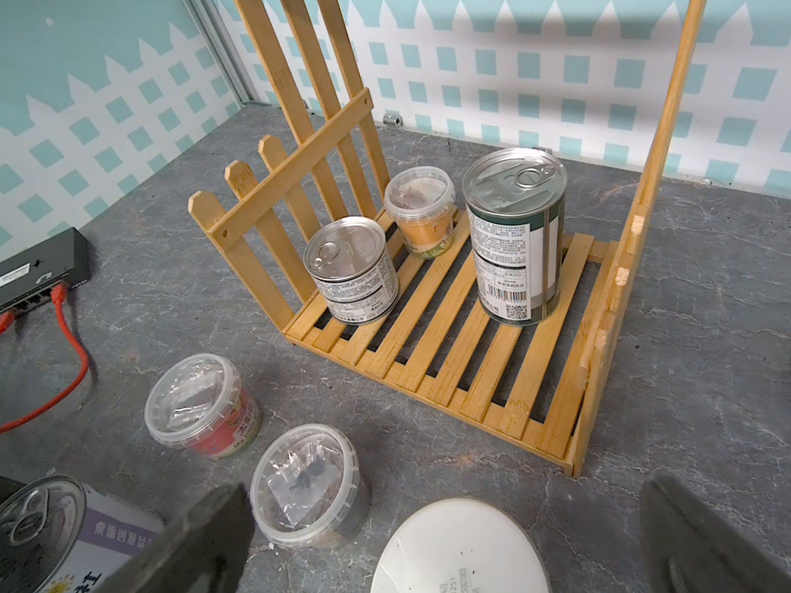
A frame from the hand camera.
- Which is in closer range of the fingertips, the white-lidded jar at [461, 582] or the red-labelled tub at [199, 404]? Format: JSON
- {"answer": "white-lidded jar"}
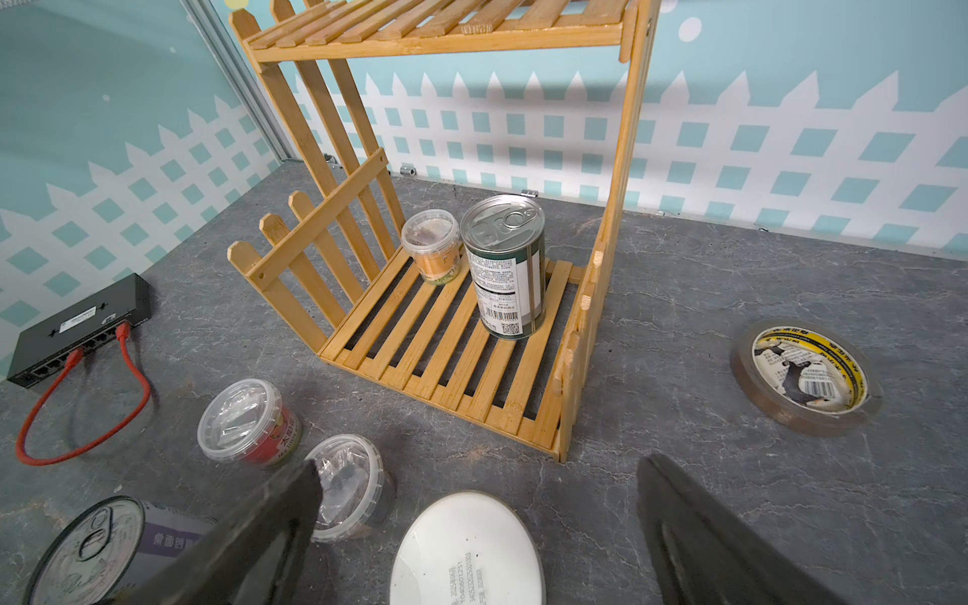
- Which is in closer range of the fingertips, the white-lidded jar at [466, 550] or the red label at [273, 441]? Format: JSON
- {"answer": "white-lidded jar"}
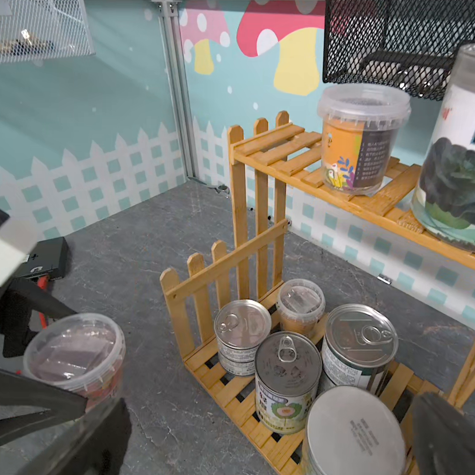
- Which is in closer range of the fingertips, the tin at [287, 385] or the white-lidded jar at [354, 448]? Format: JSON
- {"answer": "white-lidded jar"}
